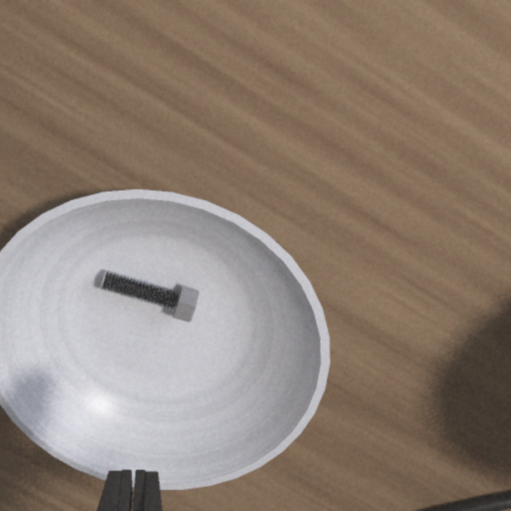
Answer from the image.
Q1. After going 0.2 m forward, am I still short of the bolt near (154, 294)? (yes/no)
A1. no

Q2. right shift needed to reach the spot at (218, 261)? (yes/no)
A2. yes

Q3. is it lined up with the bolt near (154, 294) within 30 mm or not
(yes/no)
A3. yes

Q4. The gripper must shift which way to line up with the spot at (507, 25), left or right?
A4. right

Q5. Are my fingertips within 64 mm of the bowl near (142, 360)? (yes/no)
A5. no

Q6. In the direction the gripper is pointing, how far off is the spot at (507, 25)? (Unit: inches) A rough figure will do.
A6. 4 in

